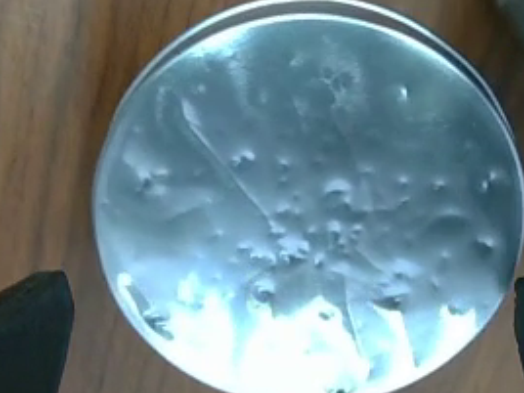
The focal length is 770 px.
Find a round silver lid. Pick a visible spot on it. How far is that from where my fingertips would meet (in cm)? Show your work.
Where the fingertips would meet: at (288, 288), depth ~ 14.9 cm
Round silver lid: at (309, 223), depth ~ 14.7 cm
Forward = object depth - fingertip depth = 14.7 - 14.9 = -0.2 cm
Right of the fingertips ~ 0.4 cm
Down from the fingertips ~ -1.3 cm
Straight-line distance = sqrt(forward**2 + right**2 + down**2) = sqrt((-0.2)**2 + 0.4**2 + (-1.3)**2) = 1.4 cm
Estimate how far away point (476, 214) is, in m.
0.146
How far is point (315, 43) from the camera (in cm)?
13.3
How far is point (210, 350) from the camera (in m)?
0.157
